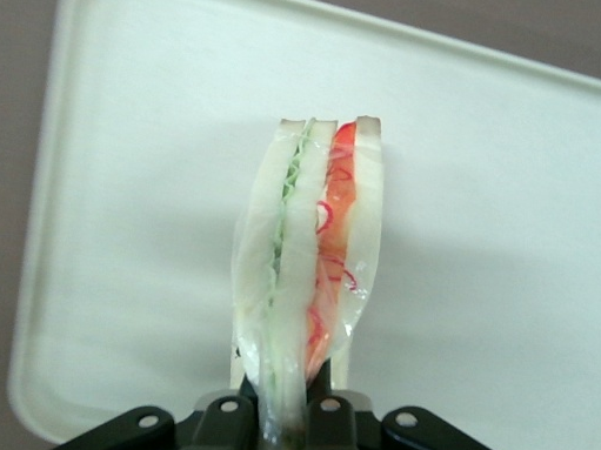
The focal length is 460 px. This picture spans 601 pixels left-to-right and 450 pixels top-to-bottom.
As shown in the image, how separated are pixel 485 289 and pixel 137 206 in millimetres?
203

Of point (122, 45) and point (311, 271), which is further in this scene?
point (122, 45)

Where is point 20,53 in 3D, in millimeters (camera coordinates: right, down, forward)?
(-144, -88, 242)

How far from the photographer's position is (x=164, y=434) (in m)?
0.11

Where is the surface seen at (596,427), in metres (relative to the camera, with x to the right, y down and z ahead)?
(0.189, 0.129, 0.279)

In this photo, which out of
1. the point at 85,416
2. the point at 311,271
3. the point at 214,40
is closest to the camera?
the point at 311,271

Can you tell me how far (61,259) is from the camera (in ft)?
0.85

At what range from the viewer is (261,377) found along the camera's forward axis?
13.0cm

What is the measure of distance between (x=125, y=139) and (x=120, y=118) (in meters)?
0.01

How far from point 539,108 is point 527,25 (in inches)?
1.78

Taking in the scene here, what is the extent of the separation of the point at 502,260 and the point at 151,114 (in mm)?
212

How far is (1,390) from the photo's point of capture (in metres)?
0.27

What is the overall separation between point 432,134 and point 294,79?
0.08 metres

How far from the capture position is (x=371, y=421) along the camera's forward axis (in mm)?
118

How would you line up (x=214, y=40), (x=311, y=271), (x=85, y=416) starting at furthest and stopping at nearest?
(x=85, y=416)
(x=214, y=40)
(x=311, y=271)

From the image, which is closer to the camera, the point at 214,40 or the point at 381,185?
the point at 381,185

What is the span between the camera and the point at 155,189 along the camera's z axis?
0.25 metres

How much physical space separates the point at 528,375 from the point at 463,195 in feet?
0.40

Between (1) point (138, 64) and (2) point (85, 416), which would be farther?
(2) point (85, 416)

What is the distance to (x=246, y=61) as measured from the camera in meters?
0.24

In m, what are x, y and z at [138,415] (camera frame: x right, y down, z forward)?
(-0.039, 0.047, 0.113)

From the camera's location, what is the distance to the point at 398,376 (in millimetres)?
271

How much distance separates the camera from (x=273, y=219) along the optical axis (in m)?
0.15
